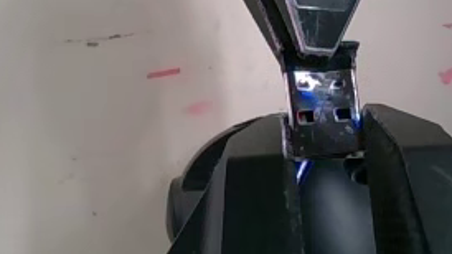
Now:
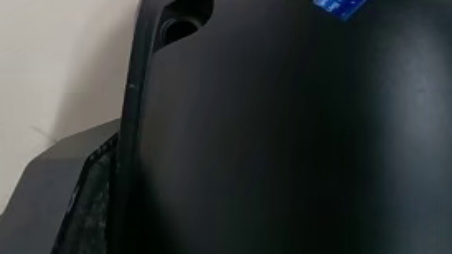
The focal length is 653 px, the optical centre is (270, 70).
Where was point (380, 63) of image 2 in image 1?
[299, 223]
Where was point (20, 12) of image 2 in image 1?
[77, 232]
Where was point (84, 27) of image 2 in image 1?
[121, 231]
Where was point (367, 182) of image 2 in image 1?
out of view
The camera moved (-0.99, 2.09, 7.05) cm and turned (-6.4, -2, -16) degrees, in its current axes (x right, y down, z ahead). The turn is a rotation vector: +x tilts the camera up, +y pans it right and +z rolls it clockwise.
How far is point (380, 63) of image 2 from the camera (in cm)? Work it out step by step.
Same point in image 1: (299, 223)
Lens distortion: small
Corrected for the turn = (299, 223) rotated by (6.4, 2, 16) degrees = (288, 154)
Disparity in x = 288 - 380 = -92 px
Pixels from centre = 288 - 270 = 18 px
Depth = (focal length * move right - pixels from centre * move ahead) / disparity = (653 * (-0.99) - 18 * 7.05) / (-92) = (-646.47 - 126.9) / (-92) = -773.37 / (-92) = 8.4 cm
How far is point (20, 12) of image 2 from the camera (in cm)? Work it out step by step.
Same point in image 1: (77, 232)
Lens distortion: small
Corrected for the turn = (77, 232) rotated by (6.4, 2, 16) degrees = (78, 102)
Disparity in y = 102 - 12 = 90 px
Pixels from centre = 102 - 70 = 32 px
Depth = (focal length * move down - pixels from centre * move ahead) / disparity = (653 * 2.09 - 32 * 7.05) / 90 = (1364.77 - 225.6) / 90 = 1139.17 / 90 = 12.7 cm
